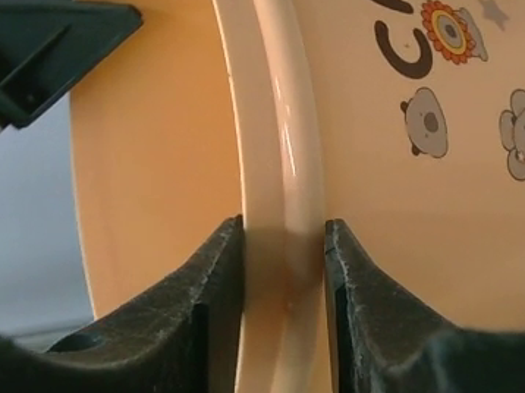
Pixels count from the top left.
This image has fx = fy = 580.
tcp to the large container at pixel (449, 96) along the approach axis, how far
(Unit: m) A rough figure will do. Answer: roughly 0.04 meters
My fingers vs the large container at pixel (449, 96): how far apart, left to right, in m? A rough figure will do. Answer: right 0.05 meters
